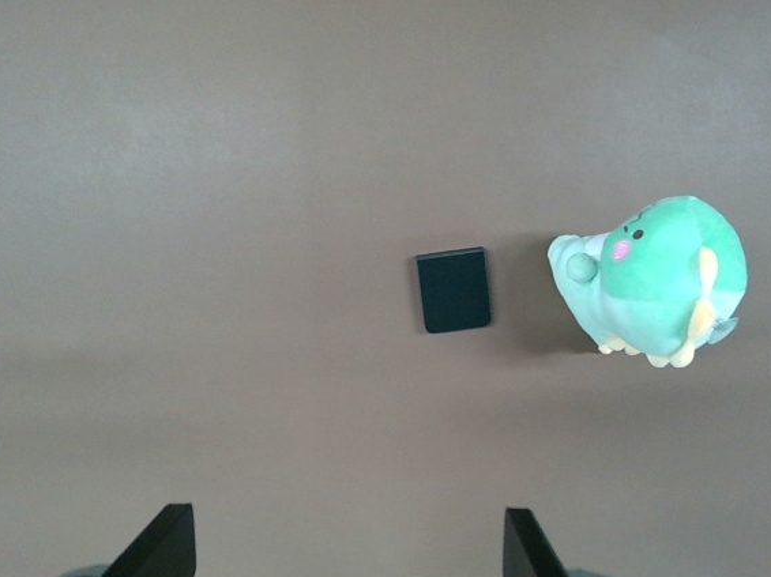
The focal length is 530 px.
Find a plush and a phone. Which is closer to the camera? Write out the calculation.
Plush: at (651, 281), depth: about 39.5 cm
Phone: at (454, 289), depth: about 56.4 cm
Compare the depths: 39.5 < 56.4
Answer: plush
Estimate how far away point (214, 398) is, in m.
0.595
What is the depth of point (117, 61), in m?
0.517
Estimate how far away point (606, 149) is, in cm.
53.5
